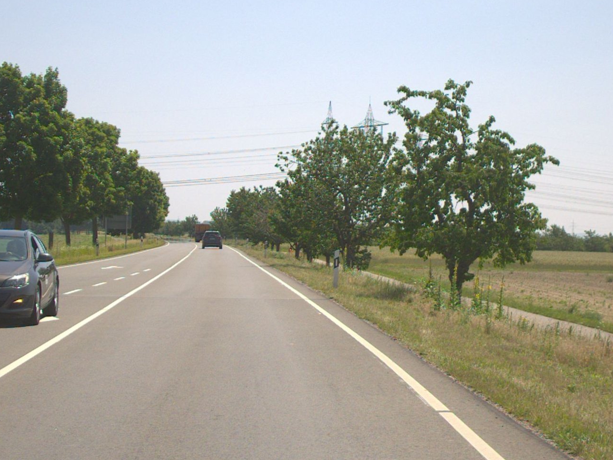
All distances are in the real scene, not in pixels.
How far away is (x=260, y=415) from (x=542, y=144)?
94.7 ft

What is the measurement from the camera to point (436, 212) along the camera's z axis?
4059 cm

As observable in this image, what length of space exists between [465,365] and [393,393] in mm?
2874

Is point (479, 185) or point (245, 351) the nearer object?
point (245, 351)

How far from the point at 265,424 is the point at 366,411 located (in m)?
1.27

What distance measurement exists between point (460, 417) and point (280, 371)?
4487 mm

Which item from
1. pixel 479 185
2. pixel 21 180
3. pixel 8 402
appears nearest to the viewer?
pixel 8 402

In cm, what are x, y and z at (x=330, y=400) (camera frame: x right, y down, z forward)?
(22, 152, 1464)

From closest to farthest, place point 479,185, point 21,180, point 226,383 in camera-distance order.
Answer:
point 226,383 < point 479,185 < point 21,180

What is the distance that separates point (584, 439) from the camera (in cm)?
1156

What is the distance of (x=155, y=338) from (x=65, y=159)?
56.4 m

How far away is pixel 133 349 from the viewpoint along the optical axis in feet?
66.7

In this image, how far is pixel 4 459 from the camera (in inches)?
419

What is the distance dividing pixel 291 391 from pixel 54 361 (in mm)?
3938

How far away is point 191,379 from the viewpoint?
16543mm

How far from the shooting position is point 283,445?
11525 mm

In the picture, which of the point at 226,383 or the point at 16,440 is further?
the point at 226,383

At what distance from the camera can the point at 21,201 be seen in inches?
3095

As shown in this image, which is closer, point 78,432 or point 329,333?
point 78,432

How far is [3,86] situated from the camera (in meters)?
78.6

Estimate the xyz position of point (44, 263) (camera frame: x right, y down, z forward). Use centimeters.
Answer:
(-422, 54, 2614)

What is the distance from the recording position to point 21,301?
83.9 feet

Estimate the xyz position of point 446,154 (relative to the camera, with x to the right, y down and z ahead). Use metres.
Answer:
(3.51, -1.88, 41.08)
